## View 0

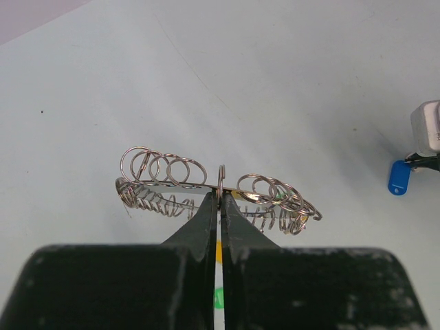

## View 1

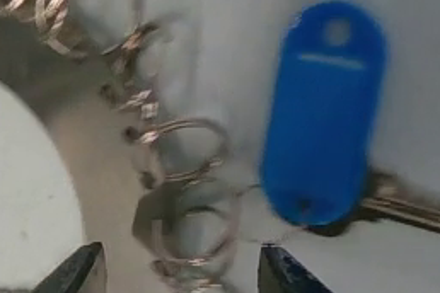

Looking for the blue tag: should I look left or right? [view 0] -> right
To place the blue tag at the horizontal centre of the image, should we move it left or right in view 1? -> left
